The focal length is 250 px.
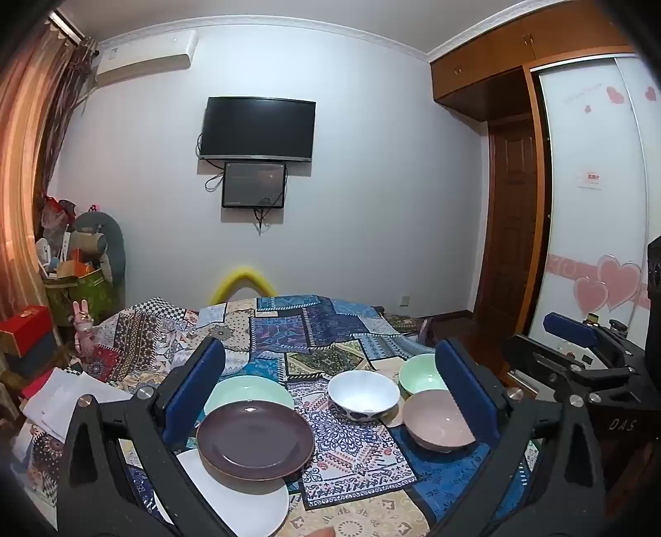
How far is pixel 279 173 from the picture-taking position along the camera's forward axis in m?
1.48

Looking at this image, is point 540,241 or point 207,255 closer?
point 540,241

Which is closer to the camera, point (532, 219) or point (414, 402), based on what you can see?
point (414, 402)

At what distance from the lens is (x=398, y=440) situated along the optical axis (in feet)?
1.16

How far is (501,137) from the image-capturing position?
1755 millimetres

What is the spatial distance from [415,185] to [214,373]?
2020mm

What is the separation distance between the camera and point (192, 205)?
4.673 feet

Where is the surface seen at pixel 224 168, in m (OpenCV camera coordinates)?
(-0.667, -0.613, 1.393)

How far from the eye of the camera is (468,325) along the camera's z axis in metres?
2.16

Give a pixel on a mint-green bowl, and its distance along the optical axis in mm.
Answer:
[422,374], 550 mm

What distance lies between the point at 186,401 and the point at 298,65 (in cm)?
199.5

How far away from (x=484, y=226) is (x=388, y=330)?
1.85 meters

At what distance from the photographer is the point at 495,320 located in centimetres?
193.8

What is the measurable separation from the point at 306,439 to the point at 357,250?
5.098 feet

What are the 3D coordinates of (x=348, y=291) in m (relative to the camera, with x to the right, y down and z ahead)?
(0.125, 0.181, 1.883)

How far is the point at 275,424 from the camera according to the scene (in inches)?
14.93

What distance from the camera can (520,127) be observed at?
1507 millimetres

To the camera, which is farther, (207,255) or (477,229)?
(477,229)
